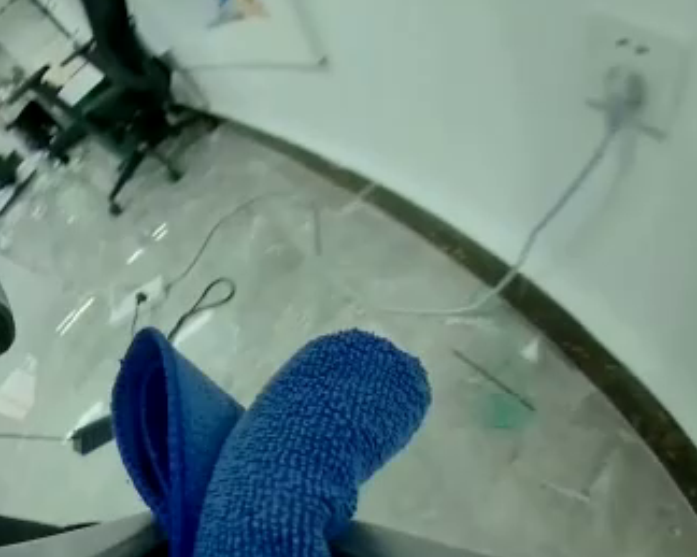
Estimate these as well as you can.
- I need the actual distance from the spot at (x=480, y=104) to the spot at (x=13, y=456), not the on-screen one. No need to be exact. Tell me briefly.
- 161 cm
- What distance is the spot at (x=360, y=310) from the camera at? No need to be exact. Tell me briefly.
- 68 cm, roughly.
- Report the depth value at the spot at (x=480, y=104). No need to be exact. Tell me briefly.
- Looks like 44 cm.
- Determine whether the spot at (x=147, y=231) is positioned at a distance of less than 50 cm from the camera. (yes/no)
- no
